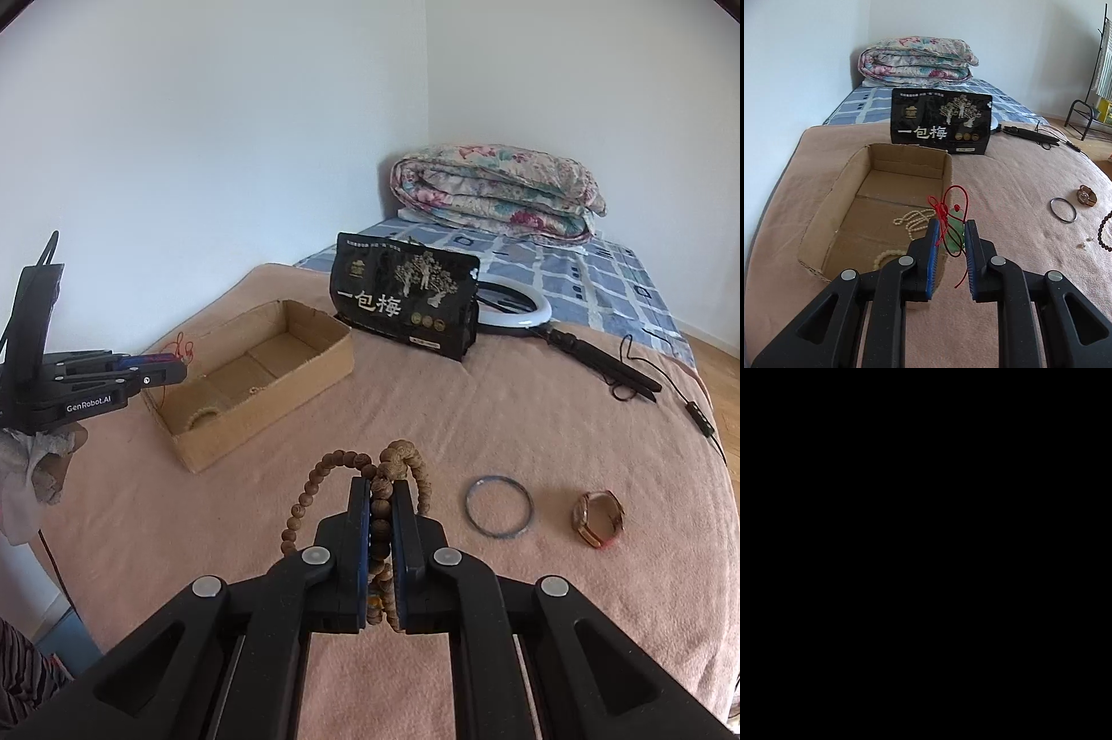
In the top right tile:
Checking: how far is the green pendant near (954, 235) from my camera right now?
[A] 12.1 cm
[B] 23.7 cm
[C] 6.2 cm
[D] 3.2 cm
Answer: A
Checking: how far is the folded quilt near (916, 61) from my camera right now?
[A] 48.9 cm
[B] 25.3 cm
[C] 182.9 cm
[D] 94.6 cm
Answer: D
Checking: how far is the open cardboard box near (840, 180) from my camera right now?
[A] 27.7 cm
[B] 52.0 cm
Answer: A
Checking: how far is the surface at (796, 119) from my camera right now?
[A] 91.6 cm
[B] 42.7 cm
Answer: B
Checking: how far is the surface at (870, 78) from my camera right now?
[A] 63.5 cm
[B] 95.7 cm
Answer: B
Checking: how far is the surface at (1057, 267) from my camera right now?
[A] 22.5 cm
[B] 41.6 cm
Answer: A
